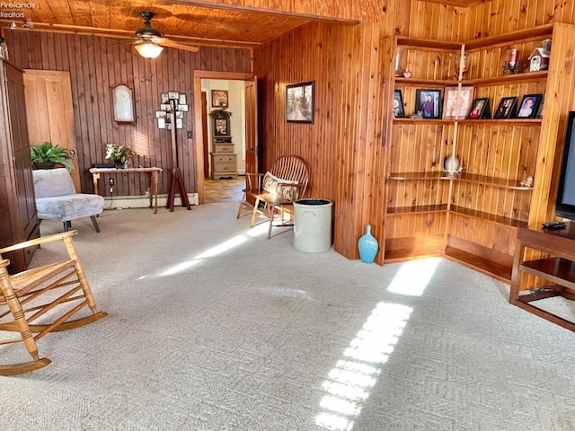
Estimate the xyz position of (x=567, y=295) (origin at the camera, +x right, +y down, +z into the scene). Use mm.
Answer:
(2184, 627, 3398)

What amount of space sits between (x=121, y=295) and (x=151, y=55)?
2.97 m

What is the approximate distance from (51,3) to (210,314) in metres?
3.85

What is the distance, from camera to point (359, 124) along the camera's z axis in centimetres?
410

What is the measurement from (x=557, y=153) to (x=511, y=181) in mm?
524

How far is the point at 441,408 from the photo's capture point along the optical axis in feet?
6.80

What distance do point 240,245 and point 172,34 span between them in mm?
3383

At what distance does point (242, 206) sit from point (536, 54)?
13.4ft

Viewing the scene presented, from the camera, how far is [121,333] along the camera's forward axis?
2.80m

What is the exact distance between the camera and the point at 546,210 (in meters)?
3.40

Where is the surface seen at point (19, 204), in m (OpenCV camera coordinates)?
(-2.37, -0.10, 3.85)

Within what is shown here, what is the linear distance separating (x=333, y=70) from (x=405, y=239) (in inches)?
76.9

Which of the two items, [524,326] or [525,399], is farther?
[524,326]

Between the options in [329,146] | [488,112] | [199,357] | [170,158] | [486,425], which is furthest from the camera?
[170,158]

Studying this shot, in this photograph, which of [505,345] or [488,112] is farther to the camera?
[488,112]

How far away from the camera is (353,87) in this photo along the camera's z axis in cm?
412

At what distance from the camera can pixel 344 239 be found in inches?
175

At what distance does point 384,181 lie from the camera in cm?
402

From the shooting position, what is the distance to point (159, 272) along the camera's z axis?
3.95m

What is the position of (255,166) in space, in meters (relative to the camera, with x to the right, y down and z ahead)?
(-0.50, -0.77, 6.82)

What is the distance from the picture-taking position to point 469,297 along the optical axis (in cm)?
341

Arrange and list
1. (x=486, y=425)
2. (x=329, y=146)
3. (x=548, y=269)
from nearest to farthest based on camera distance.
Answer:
1. (x=486, y=425)
2. (x=548, y=269)
3. (x=329, y=146)

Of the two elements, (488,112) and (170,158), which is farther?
(170,158)
